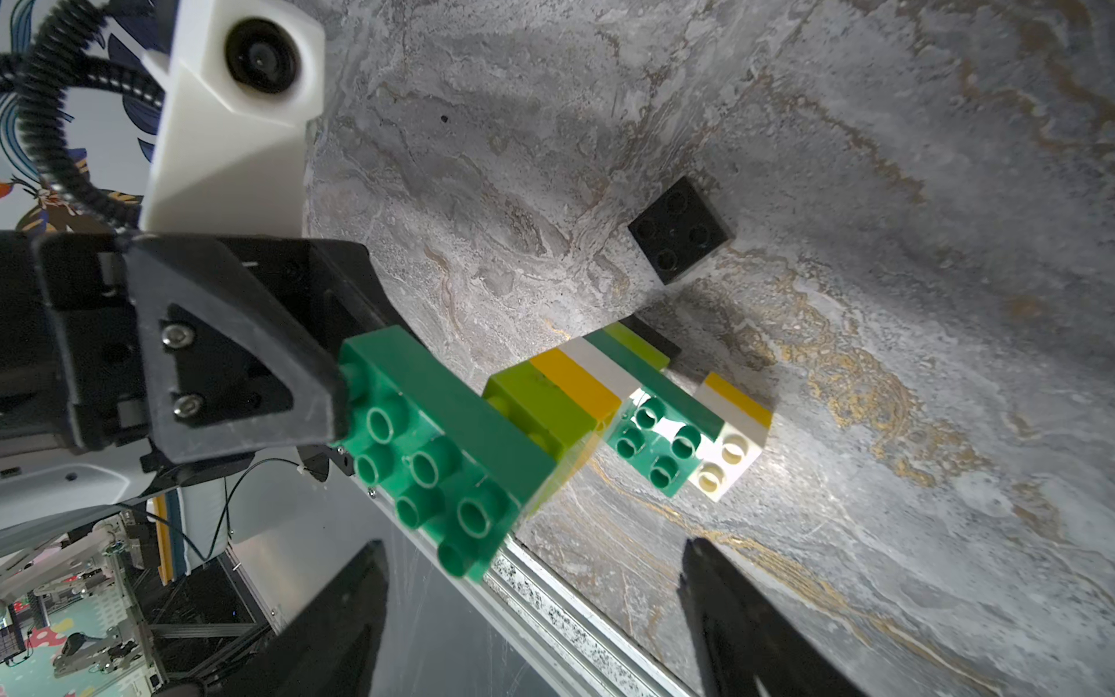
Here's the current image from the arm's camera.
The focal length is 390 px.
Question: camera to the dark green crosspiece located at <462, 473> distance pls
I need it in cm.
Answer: 9.5 cm.

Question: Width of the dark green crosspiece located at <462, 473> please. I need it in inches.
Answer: The dark green crosspiece located at <462, 473>: about 1.3 in.

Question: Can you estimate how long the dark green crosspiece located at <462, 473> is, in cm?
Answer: Maybe 5.3 cm.

